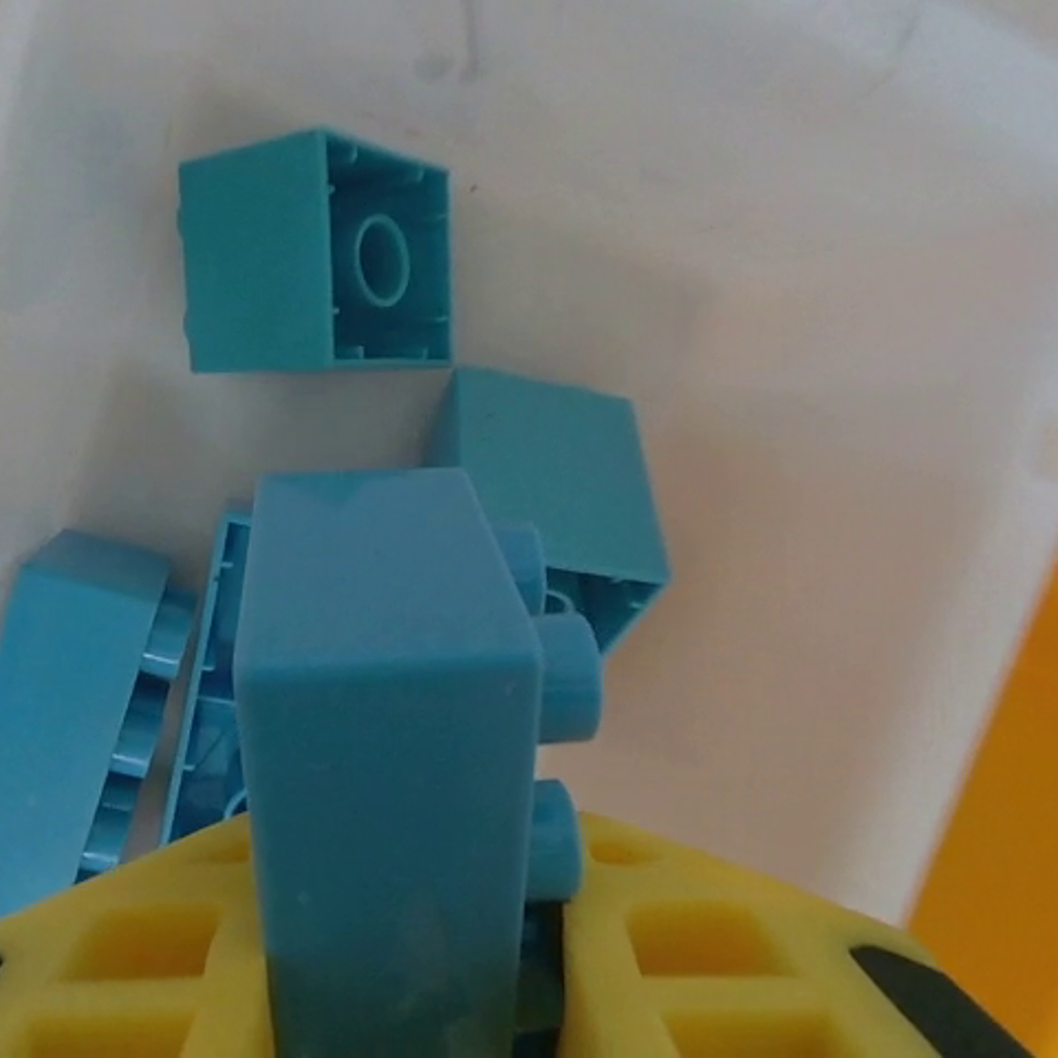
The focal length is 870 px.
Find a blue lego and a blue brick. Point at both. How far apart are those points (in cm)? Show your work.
Blue lego: at (318, 270), depth ≈ 11.8 cm
Blue brick: at (547, 450), depth ≈ 13.6 cm
Difference in the image plane ≈ 4.1 cm
Depth difference = 13.6 − 11.8 = 1.8 cm
Distance = √(difference in the image plane² + depth difference²) = √(4.1² + 1.8²) = 4.5 cm
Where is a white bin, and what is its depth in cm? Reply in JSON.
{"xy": [635, 170], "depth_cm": 15.6}
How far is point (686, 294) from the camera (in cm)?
16.1
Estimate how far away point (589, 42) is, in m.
0.151
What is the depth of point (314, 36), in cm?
14.3
